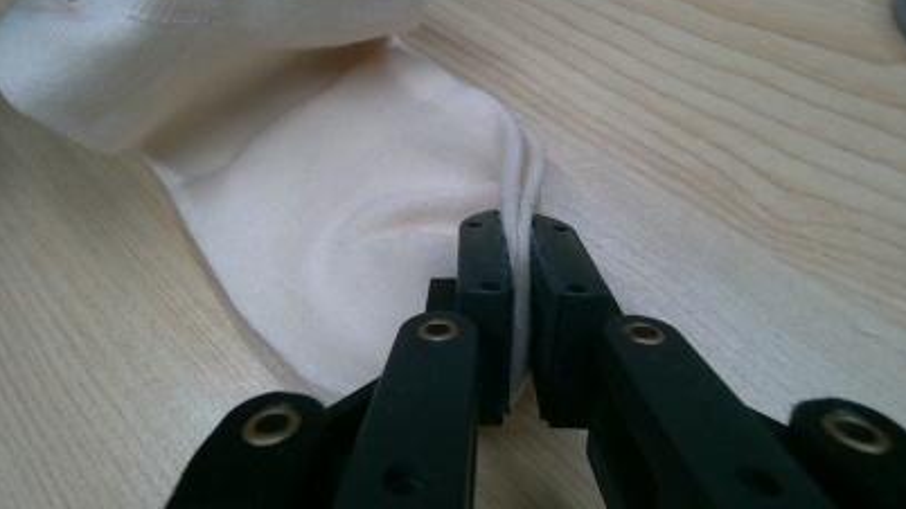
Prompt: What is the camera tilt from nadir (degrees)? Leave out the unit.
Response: 28

